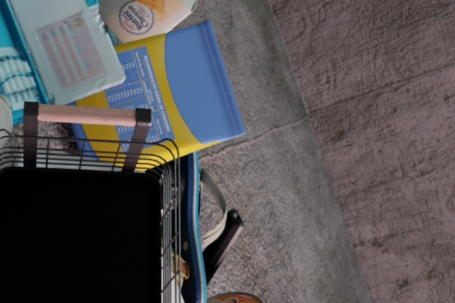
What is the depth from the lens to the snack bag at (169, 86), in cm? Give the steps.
Opposite edges: (70, 126), (228, 76)
Physical size parallel to the image plane ≈ 21.2 cm
Apparent size = √((228 − 70)² + (126 − 76)²) = 166 px
Focal length ≈ 830 px
Distance from the camera = focal length × physical size / apparent size = 830 × 21.2 / 166 = 106.0 cm
